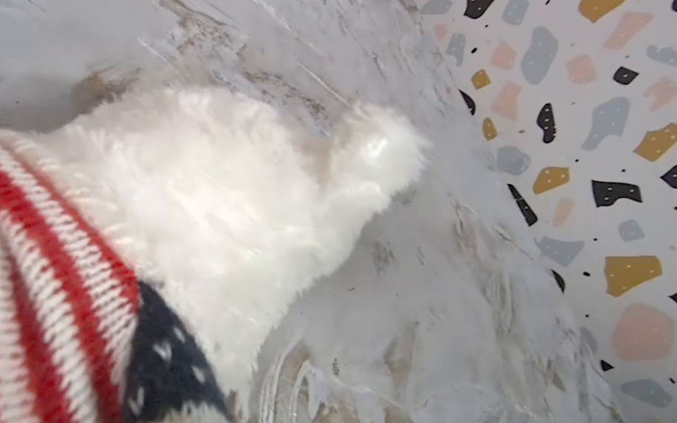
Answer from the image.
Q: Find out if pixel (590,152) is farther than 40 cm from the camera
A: Yes.
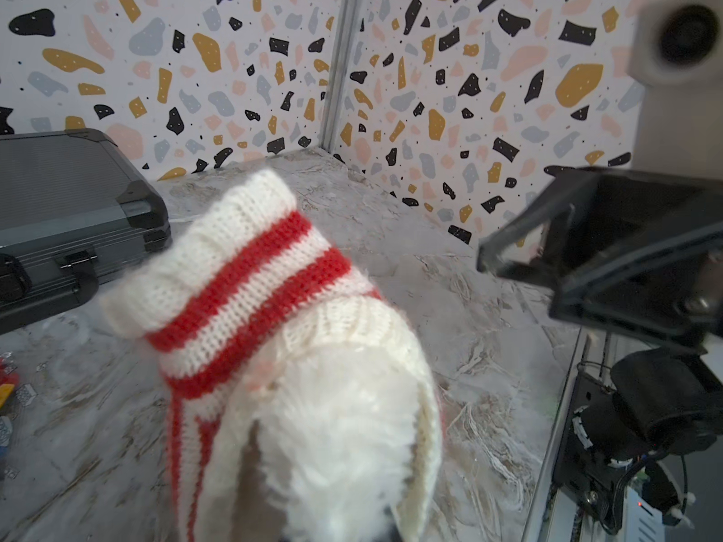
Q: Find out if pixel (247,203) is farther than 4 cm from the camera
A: Yes.
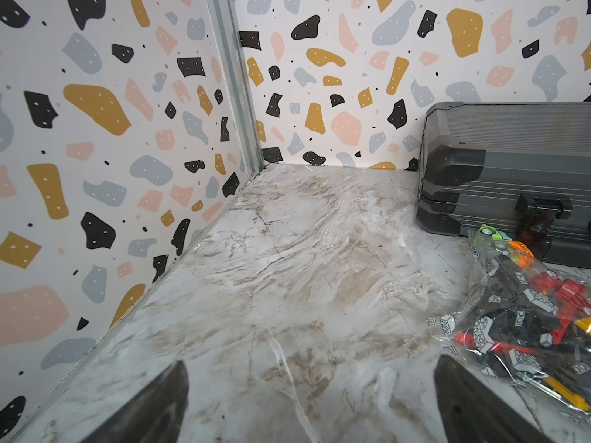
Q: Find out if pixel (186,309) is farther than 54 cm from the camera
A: No.
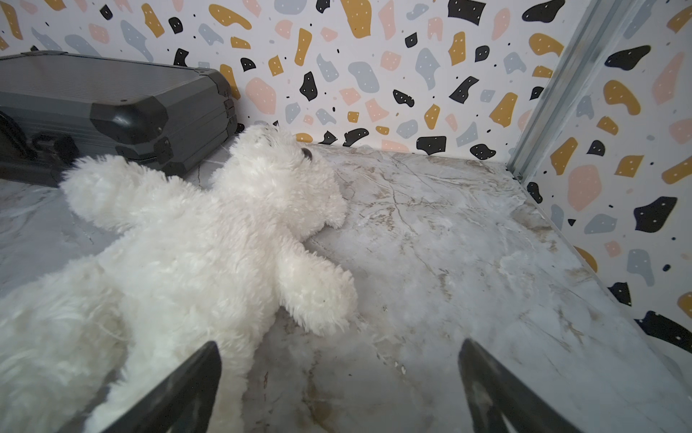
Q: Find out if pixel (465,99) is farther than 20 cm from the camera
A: Yes.
